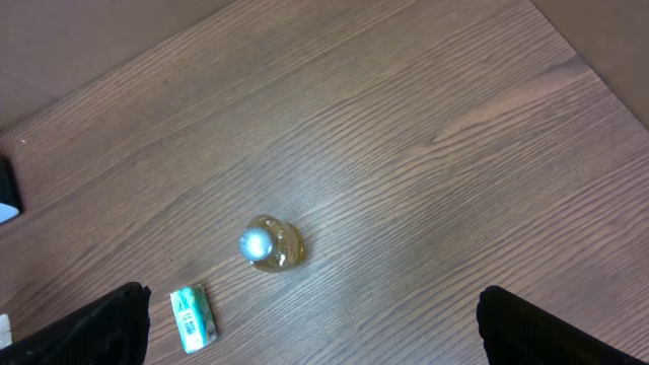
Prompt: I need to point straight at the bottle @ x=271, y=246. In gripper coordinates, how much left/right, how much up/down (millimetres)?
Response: 58mm to the left; 148mm down

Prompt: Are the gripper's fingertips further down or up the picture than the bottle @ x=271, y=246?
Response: down

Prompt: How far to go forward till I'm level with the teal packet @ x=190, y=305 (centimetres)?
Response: 23.1cm

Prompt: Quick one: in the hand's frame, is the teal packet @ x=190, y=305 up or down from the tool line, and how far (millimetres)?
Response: 237mm down

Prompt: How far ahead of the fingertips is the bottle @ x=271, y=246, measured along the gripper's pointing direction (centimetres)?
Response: 23.2cm

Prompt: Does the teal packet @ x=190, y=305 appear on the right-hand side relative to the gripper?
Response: nope

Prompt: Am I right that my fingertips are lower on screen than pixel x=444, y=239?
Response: yep

